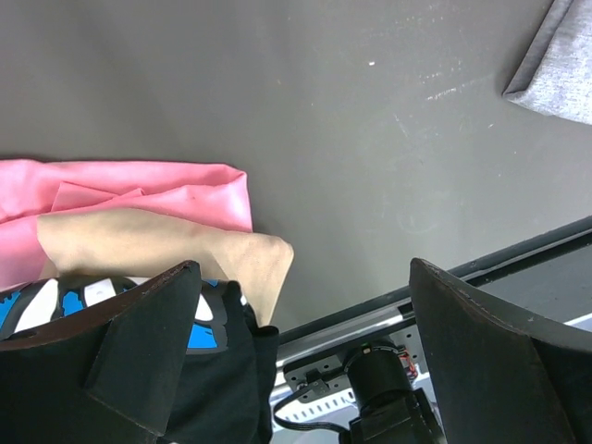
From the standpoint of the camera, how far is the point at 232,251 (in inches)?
10.55

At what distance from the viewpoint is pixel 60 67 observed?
22.9cm

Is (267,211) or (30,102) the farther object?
(267,211)

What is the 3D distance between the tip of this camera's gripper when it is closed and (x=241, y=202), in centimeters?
13.7

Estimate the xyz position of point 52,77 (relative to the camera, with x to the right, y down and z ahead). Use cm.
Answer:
(-16.1, -9.4, 23.1)

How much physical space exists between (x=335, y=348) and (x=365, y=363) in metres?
0.04

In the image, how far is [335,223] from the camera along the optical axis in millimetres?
325

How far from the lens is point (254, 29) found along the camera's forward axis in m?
0.23

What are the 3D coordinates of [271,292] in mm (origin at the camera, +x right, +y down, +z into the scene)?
(-24, 58, 299)

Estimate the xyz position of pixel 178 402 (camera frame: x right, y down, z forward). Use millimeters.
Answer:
(-100, 148, 294)

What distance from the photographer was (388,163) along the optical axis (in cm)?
30.3

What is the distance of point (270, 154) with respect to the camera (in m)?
0.28

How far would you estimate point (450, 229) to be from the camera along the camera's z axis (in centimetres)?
35.2

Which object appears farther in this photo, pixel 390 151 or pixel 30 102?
pixel 390 151

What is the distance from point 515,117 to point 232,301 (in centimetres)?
27.2

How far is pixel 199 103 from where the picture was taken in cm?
25.4

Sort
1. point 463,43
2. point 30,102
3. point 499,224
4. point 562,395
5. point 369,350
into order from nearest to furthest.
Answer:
point 562,395 < point 30,102 < point 463,43 < point 499,224 < point 369,350

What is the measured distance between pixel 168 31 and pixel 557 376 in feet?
0.84

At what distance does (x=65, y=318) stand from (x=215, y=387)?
22.5cm

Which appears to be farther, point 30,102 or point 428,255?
point 428,255

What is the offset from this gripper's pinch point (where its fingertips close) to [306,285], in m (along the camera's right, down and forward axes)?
(0.005, 0.043, 0.209)

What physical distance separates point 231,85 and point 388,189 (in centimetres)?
15.6

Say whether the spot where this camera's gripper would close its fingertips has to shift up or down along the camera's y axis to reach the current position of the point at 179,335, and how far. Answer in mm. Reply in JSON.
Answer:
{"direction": "down", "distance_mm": 20}

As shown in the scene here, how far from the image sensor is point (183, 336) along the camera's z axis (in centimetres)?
12.9

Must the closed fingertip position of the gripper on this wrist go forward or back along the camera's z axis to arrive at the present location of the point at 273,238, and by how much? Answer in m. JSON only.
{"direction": "forward", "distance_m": 0.136}

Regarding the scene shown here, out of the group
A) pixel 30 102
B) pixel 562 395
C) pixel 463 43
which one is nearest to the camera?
pixel 562 395

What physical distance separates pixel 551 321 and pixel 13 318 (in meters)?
0.29
